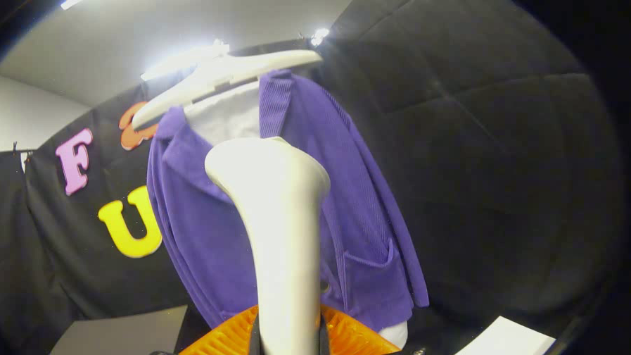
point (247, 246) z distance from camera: 321 millimeters.
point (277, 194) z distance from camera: 121 millimeters.
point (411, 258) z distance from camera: 363 millimeters.
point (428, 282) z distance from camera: 853 millimeters.
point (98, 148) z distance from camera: 699 millimeters.
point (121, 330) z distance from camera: 266 millimeters.
